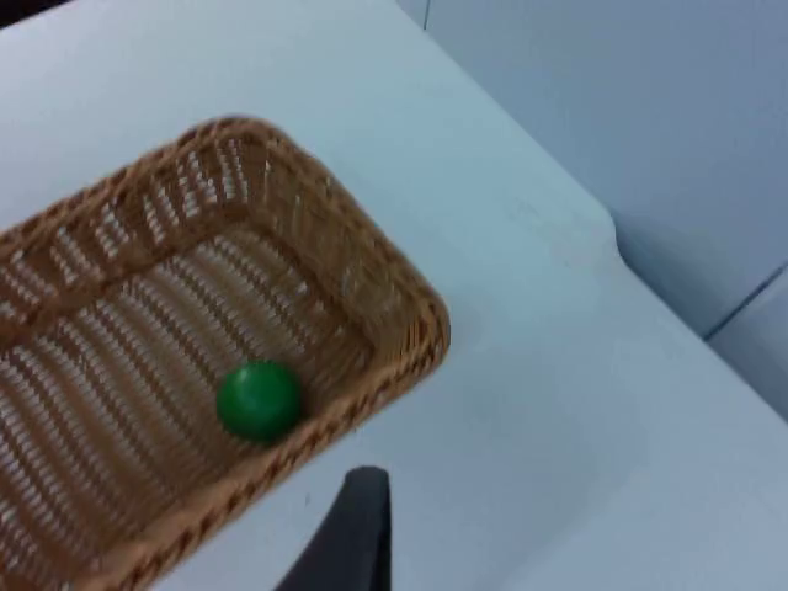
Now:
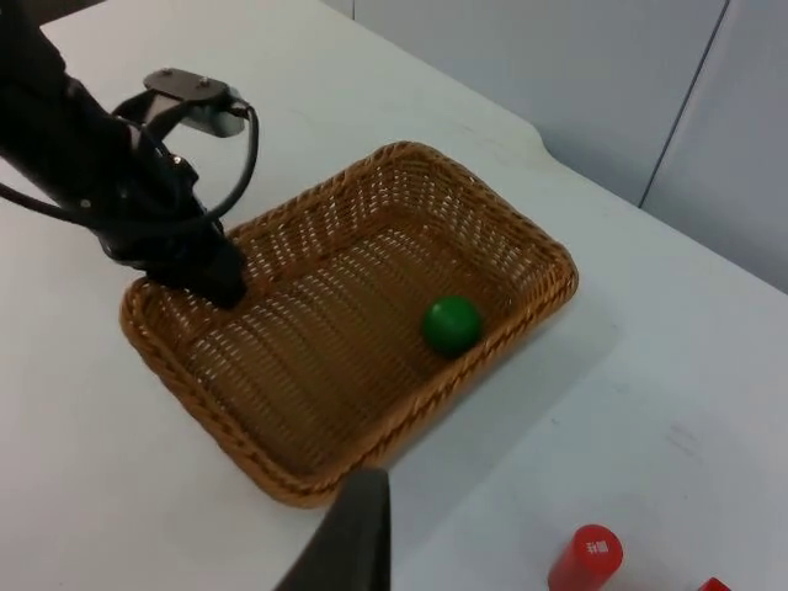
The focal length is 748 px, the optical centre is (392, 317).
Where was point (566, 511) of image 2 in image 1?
out of view
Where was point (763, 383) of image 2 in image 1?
out of view
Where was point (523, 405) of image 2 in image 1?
out of view
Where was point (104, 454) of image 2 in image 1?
out of view
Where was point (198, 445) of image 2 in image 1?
out of view
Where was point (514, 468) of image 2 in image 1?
out of view
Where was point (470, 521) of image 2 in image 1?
out of view
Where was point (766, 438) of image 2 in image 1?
out of view
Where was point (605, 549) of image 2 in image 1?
out of view
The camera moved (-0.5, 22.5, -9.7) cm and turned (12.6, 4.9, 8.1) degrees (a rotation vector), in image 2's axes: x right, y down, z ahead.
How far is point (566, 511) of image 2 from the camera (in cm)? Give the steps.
In image 1: out of view, so can't triangulate
Depth ≈ 51.0 cm
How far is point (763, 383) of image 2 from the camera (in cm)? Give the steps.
In image 1: out of view, so can't triangulate
Depth ≈ 59.6 cm
